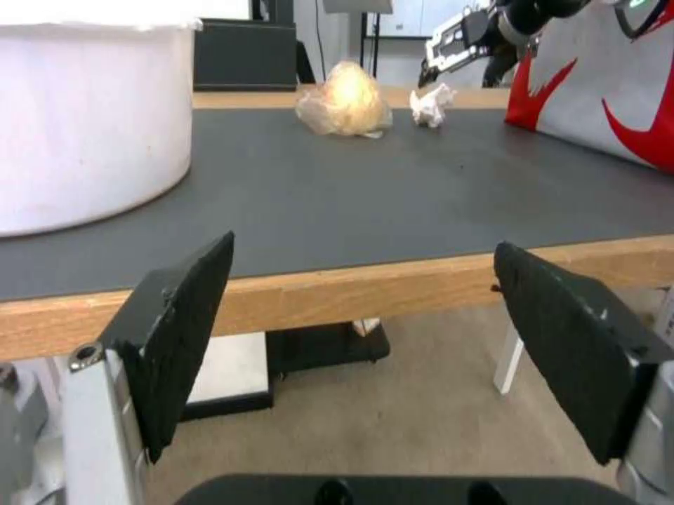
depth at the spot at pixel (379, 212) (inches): 10
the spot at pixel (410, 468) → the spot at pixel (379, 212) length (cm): 91
